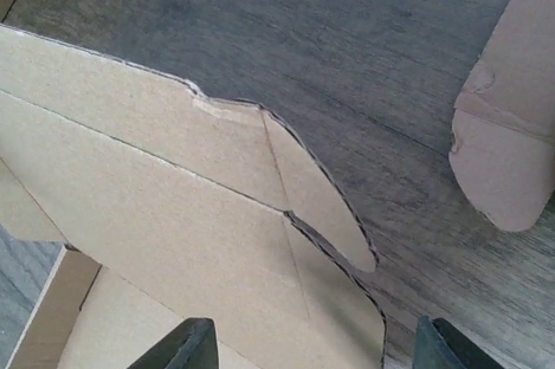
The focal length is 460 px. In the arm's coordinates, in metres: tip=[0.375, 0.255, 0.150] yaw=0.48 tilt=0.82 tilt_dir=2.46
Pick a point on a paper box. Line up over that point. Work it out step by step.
Paper box: at (187, 191)
Where the gripper would land: (430, 332)
Offset right in the image: about -0.037 m
Offset up in the image: about 0.037 m
Image right, in the arm's axes = (cos(yaw), sin(yaw)) = (cos(0.48), sin(0.48)) = (0.887, 0.462)
Image up, in the arm's axes = (-sin(yaw), cos(yaw)) = (-0.462, 0.887)
Move = offset right * image right + offset up * image up = -0.037 * (0.887, 0.462) + 0.037 * (-0.462, 0.887) = (-0.050, 0.016) m
New position = tip + move = (0.375, 0.255) + (-0.050, 0.016) = (0.325, 0.271) m
Length of the move = sqrt((-0.050)^2 + 0.016^2) = 0.052 m
Lined up already (within 0.02 m)? 0.052 >= 0.02, so no
